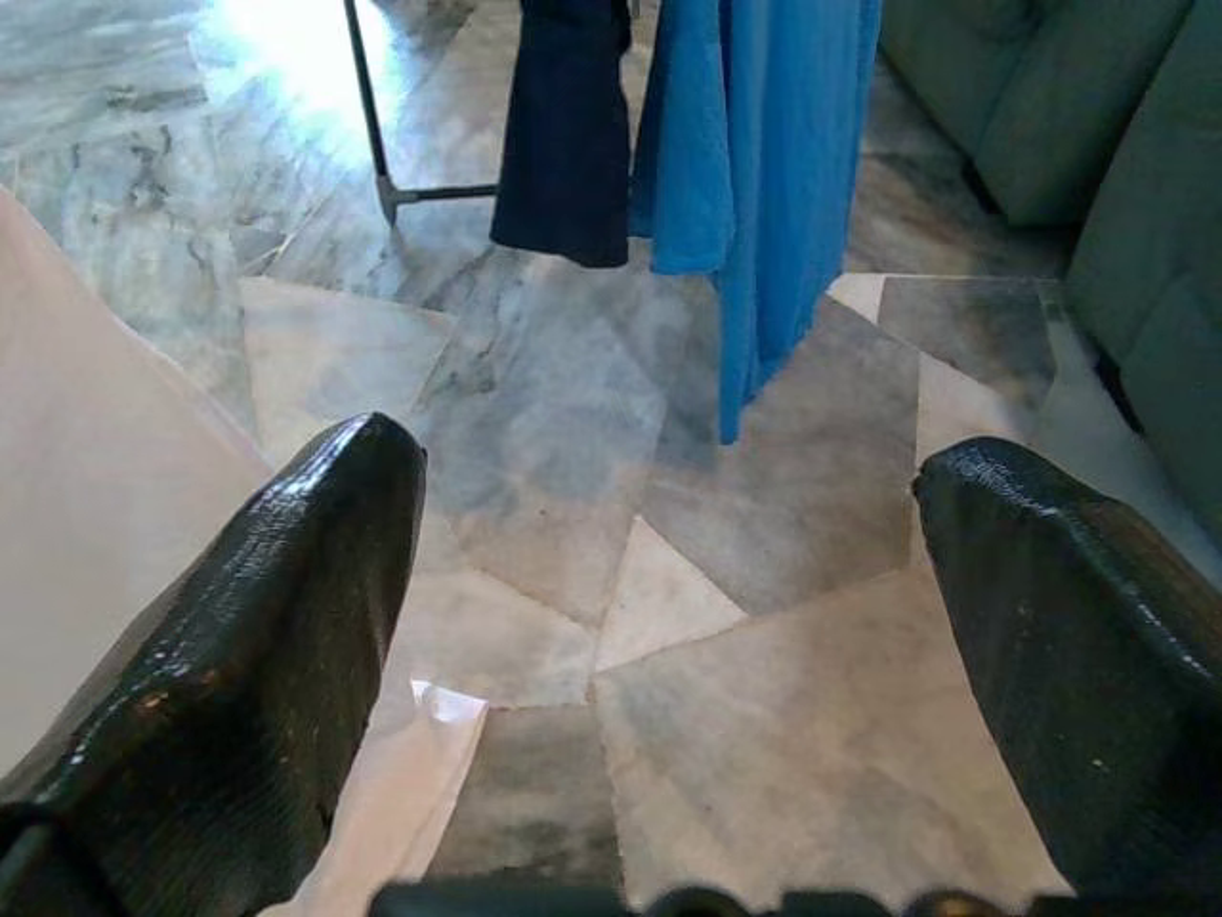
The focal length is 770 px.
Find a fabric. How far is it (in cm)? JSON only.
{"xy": [566, 214], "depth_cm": 58.4}
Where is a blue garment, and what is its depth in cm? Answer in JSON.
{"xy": [745, 172], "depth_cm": 59.9}
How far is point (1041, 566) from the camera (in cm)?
7.4
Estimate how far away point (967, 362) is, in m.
1.01
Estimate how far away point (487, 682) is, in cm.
77.2
